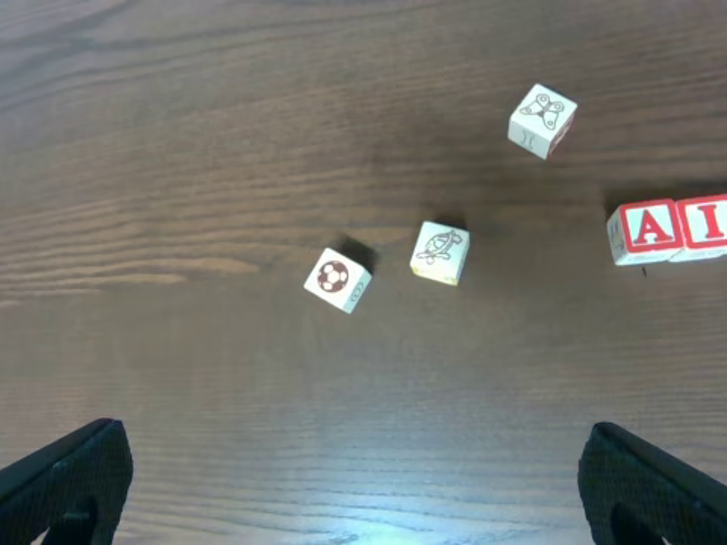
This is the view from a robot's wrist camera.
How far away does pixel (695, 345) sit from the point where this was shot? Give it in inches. 11.5
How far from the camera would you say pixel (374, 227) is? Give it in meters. 0.351
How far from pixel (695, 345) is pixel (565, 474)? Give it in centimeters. 10.8
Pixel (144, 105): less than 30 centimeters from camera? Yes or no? No
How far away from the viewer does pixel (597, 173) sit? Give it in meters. 0.325
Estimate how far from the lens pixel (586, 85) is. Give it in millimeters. 340
